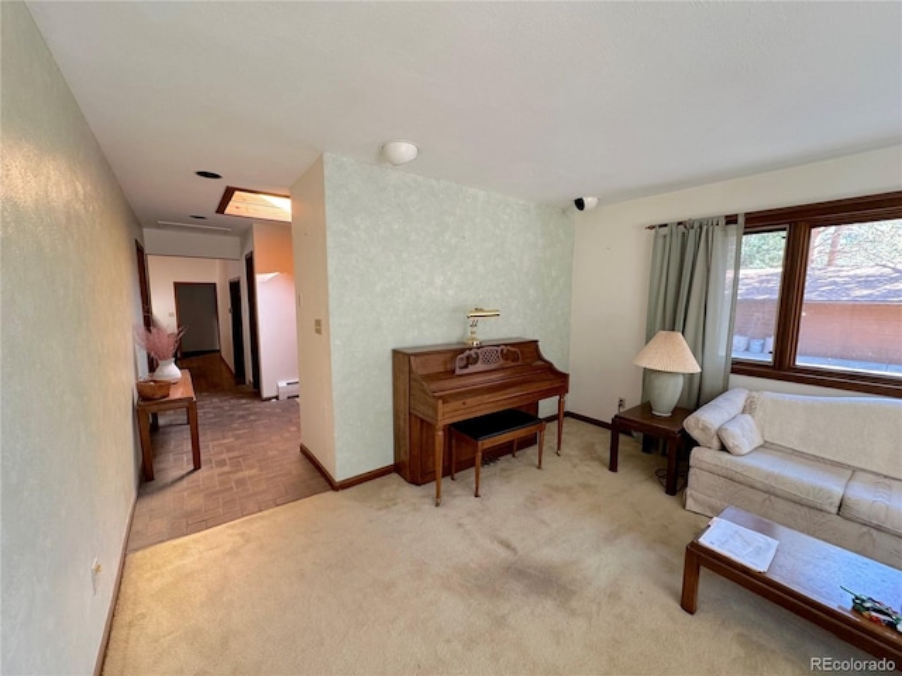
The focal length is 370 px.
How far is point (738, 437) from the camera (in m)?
2.488
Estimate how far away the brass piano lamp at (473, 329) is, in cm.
315.8
